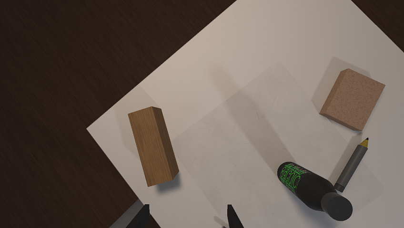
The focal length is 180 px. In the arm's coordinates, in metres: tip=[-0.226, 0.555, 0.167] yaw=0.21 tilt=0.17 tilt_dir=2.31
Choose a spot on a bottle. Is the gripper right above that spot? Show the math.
Bottle: pixel (314, 191)
Going straight down, the gripper lands at: (205, 156)
Gap right in the picture ≈ 0.161 m
Gap up in the picture ≈ -0.021 m
Picture right, in the arm's axes = (cos(yaw), sin(yaw)) = (cos(0.21), sin(0.21)) = (0.978, 0.208)
Picture up, in the arm's axes = (-sin(yaw), cos(yaw)) = (-0.208, 0.978)
Move = gap right * picture right + gap up * picture up = 0.161 * (0.978, 0.208) + (-0.021) * (-0.208, 0.978) = (0.162, 0.013) m
Target = tip + move = (-0.226, 0.555) + (0.162, 0.013) = (-0.064, 0.568) m
Distance to move = sqrt(0.162^2 + 0.013^2) = 0.163 m
Lined up (within 0.02 m)? 0.163 >= 0.02, so no
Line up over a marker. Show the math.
Marker: pixel (351, 165)
Going straight down, the gripper lands at: (205, 156)
Gap right in the picture ≈ 0.289 m
Gap up in the picture ≈ -0.008 m
Picture right, in the arm's axes = (cos(yaw), sin(yaw)) = (cos(0.21), sin(0.21)) = (0.978, 0.208)
Picture up, in the arm's axes = (-sin(yaw), cos(yaw)) = (-0.208, 0.978)
Move = gap right * picture right + gap up * picture up = 0.289 * (0.978, 0.208) + (-0.008) * (-0.208, 0.978) = (0.284, 0.052) m
Target = tip + move = (-0.226, 0.555) + (0.284, 0.052) = (0.058, 0.607) m
Distance to move = sqrt(0.284^2 + 0.052^2) = 0.289 m
Already lined up (within 0.02 m)? 0.289 >= 0.02, so no
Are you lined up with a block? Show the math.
Block: pixel (154, 145)
Going straight down, the gripper lands at: (205, 156)
Gap right in the picture ≈ -0.094 m
Gap up in the picture ≈ 0.030 m
Picture right, in the arm's axes = (cos(yaw), sin(yaw)) = (cos(0.21), sin(0.21)) = (0.978, 0.208)
Picture up, in the arm's axes = (-sin(yaw), cos(yaw)) = (-0.208, 0.978)
Move = gap right * picture right + gap up * picture up = -0.094 * (0.978, 0.208) + 0.030 * (-0.208, 0.978) = (-0.098, 0.010) m
Target = tip + move = (-0.226, 0.555) + (-0.098, 0.010) = (-0.324, 0.565) m
Distance to move = sqrt((-0.098)^2 + 0.010^2) = 0.099 m
Lined up (within 0.02 m)? 0.099 >= 0.02, so no
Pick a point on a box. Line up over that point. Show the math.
Box: pixel (352, 99)
Going straight down, the gripper lands at: (205, 156)
Gap right in the picture ≈ 0.287 m
Gap up in the picture ≈ 0.121 m
Picture right, in the arm's axes = (cos(yaw), sin(yaw)) = (cos(0.21), sin(0.21)) = (0.978, 0.208)
Picture up, in the arm's axes = (-sin(yaw), cos(yaw)) = (-0.208, 0.978)
Move = gap right * picture right + gap up * picture up = 0.287 * (0.978, 0.208) + 0.121 * (-0.208, 0.978) = (0.256, 0.178) m
Target = tip + move = (-0.226, 0.555) + (0.256, 0.178) = (0.030, 0.733) m
Distance to move = sqrt(0.256^2 + 0.178^2) = 0.312 m
Already lined up (within 0.02 m)? 0.312 >= 0.02, so no
